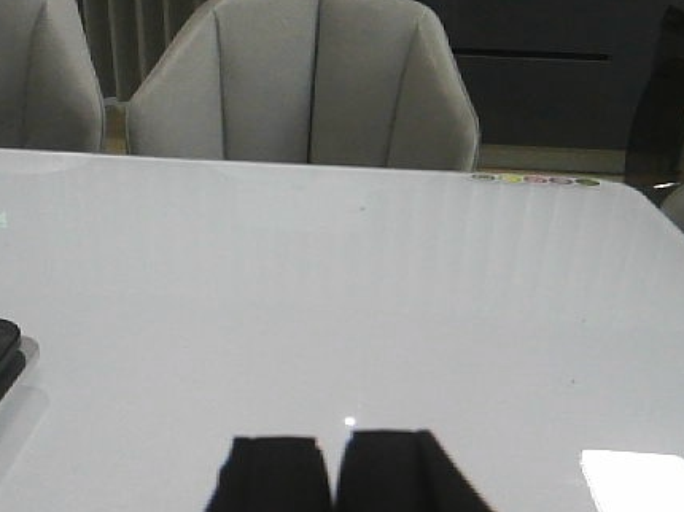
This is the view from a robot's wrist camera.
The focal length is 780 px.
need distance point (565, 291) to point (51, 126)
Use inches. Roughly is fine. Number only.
31
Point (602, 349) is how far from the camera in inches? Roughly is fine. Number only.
22
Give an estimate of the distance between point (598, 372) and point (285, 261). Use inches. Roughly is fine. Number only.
10
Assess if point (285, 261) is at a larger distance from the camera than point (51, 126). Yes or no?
No.
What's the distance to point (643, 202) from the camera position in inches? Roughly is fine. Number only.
33
